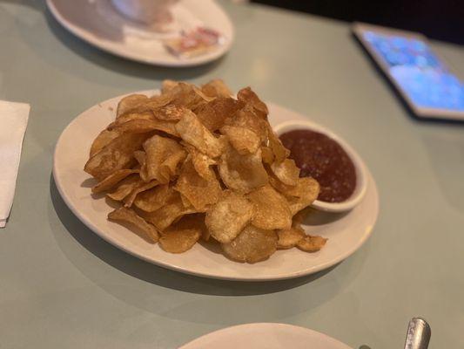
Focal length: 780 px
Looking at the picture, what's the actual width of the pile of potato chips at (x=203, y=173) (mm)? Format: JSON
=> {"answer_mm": 185}
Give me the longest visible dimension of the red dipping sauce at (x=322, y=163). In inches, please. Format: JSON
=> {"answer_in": 3.0}
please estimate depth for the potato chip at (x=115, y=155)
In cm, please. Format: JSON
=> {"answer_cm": 58.5}
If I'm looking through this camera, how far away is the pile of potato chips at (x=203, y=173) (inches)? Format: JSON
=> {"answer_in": 22.3}
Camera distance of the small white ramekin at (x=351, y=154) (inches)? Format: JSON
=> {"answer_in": 27.9}
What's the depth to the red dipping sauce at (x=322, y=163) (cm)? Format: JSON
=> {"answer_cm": 68.6}
